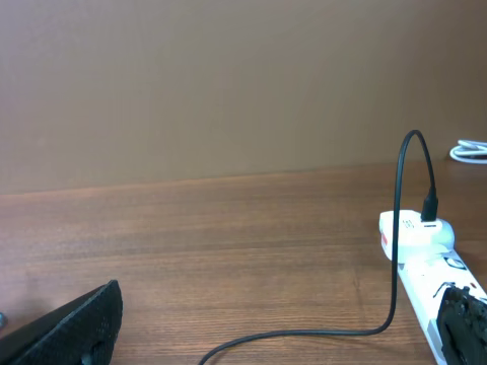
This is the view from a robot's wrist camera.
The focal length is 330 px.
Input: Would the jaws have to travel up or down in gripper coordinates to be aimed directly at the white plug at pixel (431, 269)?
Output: The gripper should go down.
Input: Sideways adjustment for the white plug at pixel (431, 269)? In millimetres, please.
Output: From here, 149 millimetres to the right.
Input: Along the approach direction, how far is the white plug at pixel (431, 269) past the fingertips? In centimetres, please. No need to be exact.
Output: 19 centimetres from the fingertips.
